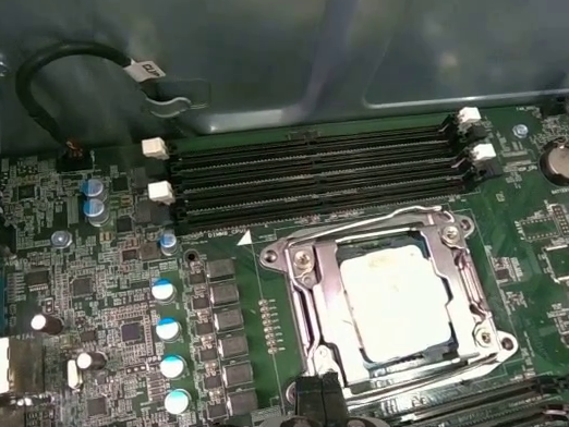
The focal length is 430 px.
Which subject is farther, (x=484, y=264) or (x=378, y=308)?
(x=484, y=264)

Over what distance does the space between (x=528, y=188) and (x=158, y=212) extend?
18.0cm

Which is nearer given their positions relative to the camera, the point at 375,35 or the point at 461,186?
the point at 375,35

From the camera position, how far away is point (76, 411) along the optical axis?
15.2cm

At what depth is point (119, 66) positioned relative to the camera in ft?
0.51

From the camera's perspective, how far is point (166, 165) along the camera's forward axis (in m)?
0.18

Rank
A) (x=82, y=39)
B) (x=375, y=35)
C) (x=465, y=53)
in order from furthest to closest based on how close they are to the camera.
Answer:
(x=465, y=53), (x=375, y=35), (x=82, y=39)

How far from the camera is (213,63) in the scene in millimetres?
166

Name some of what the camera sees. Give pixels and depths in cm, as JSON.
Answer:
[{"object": "silvery cpu cover", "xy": [310, 288], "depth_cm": 17.8}]

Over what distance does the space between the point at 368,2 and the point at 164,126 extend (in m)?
0.10

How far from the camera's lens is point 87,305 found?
0.17 m

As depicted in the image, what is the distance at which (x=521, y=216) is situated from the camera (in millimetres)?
210

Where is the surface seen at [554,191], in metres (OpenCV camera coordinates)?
(0.139, -0.011, 0.219)

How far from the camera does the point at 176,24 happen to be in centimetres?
14.6

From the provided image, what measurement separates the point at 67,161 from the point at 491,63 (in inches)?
7.68

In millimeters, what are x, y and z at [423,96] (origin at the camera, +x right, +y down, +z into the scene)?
(69, -58, 213)

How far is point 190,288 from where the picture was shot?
0.17 meters

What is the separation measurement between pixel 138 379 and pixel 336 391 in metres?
0.07
